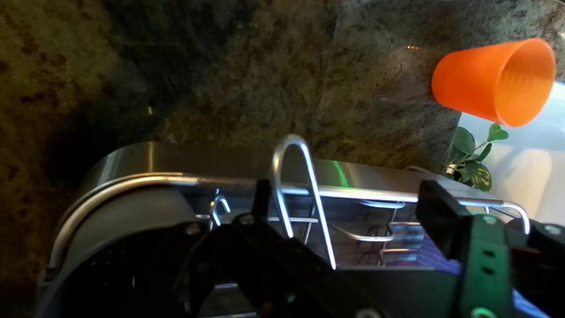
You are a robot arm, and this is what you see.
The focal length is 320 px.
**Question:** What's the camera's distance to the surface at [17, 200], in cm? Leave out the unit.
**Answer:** 23.6

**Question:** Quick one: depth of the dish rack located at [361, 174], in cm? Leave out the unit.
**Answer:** 24.0

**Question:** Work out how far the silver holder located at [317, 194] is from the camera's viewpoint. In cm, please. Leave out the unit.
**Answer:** 17.9

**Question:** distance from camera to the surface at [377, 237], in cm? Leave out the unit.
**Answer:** 26.6

